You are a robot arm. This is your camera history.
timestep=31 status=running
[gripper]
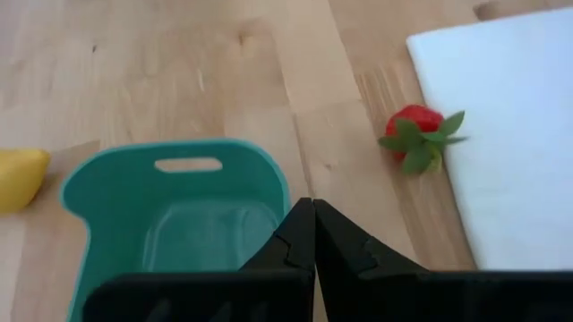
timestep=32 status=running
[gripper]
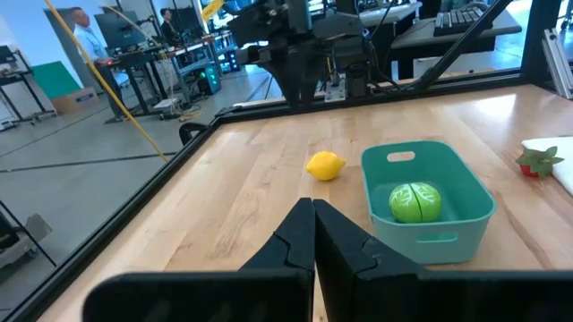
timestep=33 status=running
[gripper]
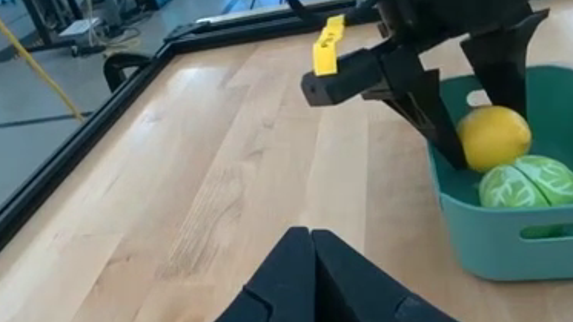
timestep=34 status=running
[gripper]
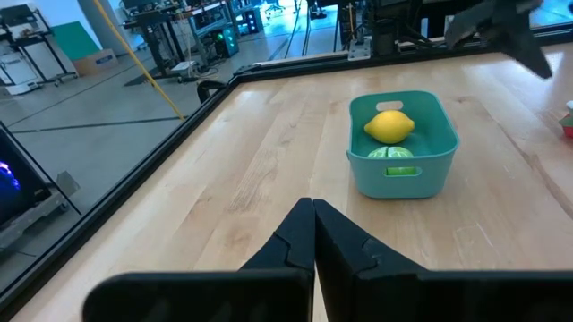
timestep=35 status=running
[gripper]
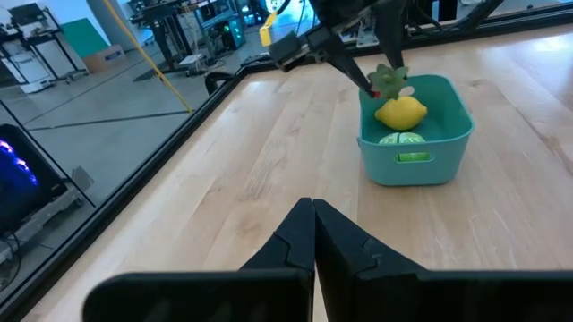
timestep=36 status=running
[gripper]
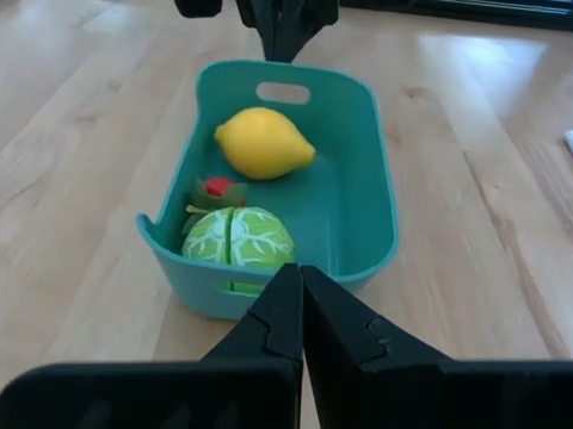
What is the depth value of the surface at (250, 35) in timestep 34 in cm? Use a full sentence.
Measured from the camera, the surface at (250, 35) in timestep 34 is 509.3 centimetres away.
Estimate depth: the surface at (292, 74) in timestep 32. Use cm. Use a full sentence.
The camera is separated from the surface at (292, 74) in timestep 32 by 36.6 centimetres.
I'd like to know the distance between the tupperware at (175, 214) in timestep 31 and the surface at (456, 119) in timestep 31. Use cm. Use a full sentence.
The vector from the tupperware at (175, 214) in timestep 31 to the surface at (456, 119) in timestep 31 has a length of 15.7 centimetres.
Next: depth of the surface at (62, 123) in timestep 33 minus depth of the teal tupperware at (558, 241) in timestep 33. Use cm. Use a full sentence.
The distance from the camera to the surface at (62, 123) in timestep 33 minus the distance to the teal tupperware at (558, 241) in timestep 33 comes out to 249.3 centimetres.
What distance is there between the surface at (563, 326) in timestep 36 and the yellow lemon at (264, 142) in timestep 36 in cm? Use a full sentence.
The estimated distance from the yellow lemon at (264, 142) in timestep 36 to the surface at (563, 326) in timestep 36 is 18.8 centimetres.
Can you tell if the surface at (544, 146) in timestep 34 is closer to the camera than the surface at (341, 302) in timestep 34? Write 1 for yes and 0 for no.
0
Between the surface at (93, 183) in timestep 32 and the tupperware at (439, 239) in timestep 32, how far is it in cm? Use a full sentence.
The estimated distance from the surface at (93, 183) in timestep 32 to the tupperware at (439, 239) in timestep 32 is 289.3 centimetres.
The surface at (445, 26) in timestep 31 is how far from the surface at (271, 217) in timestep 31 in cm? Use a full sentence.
The estimated distance from the surface at (445, 26) in timestep 31 to the surface at (271, 217) in timestep 31 is 17.1 centimetres.
